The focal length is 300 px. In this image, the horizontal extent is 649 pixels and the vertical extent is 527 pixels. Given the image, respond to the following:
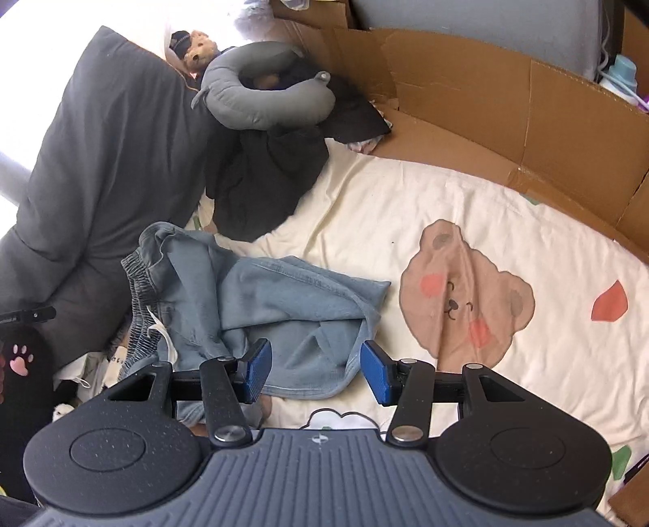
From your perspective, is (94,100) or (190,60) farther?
(190,60)

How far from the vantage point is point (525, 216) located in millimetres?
392

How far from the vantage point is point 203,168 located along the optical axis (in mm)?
609

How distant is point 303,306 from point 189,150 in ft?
1.397

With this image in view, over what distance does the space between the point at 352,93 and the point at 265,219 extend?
361 mm

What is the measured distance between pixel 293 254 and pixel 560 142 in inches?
19.45

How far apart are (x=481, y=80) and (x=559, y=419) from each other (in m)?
0.514

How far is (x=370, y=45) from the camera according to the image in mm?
462

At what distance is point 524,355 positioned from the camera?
0.326 metres

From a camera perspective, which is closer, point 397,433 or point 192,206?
point 397,433

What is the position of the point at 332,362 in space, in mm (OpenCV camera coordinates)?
(17, 123, 408)

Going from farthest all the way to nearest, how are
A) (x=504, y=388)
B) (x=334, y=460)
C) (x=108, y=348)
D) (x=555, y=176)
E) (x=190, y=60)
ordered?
(x=108, y=348) → (x=190, y=60) → (x=555, y=176) → (x=504, y=388) → (x=334, y=460)

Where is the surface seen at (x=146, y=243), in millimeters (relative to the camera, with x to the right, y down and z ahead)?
(-345, -62, 524)

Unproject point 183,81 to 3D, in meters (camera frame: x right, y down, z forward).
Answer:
(-0.309, -0.435, 0.524)

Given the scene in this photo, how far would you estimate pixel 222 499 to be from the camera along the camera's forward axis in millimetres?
38

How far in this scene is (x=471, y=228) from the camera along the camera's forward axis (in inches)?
16.61

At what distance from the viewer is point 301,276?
0.453 meters

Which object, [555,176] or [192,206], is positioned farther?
[192,206]

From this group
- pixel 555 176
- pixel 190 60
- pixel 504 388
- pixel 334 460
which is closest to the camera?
pixel 334 460

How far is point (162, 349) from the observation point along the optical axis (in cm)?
53.5

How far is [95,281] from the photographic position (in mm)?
577

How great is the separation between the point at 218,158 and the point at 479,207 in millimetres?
514

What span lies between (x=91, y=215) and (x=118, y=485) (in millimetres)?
691
